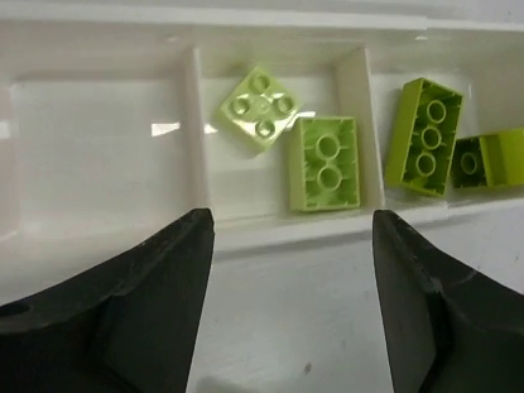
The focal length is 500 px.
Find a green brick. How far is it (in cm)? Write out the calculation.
Position in the image: (490, 159)
Edges: (486, 135), (495, 187)
Size in pixels = √((495 − 486)² + (187 − 135)²) = 53 px
True size ≈ 3.1 cm
Distance from the camera = focal length × true size / size in pixels = 500 × 3.1 / 53 = 29.2 cm
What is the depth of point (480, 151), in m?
0.290
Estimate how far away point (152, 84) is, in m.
0.247
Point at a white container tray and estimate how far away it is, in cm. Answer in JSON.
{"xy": [86, 140], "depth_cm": 23.5}
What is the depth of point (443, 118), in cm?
29.7
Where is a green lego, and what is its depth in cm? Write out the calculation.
Position in the image: (322, 152)
Edges: (289, 165), (357, 162)
Size in pixels = √((357 − 289)² + (165 − 162)²) = 68 px
True size ≈ 3.6 cm
Distance from the camera = focal length × true size / size in pixels = 500 × 3.6 / 68 = 26.5 cm
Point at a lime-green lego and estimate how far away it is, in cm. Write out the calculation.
Position in the image: (426, 121)
Edges: (414, 192), (432, 82)
Size in pixels = √((432 − 414)² + (192 − 82)²) = 111 px
True size ≈ 6.6 cm
Distance from the camera = focal length × true size / size in pixels = 500 × 6.6 / 111 = 29.7 cm
